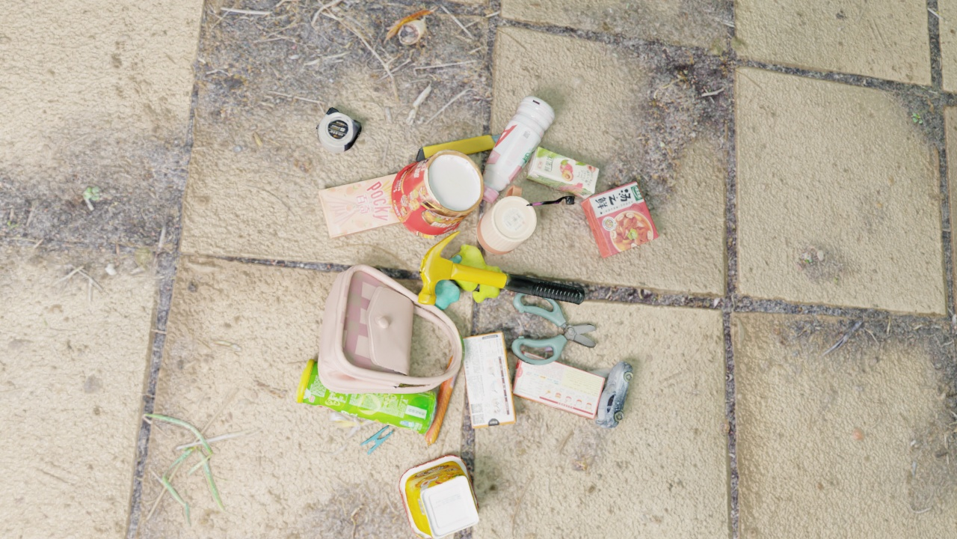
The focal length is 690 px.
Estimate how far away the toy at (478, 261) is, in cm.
118.8
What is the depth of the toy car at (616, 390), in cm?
119.5
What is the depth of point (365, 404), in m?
1.06
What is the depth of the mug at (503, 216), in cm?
117.7
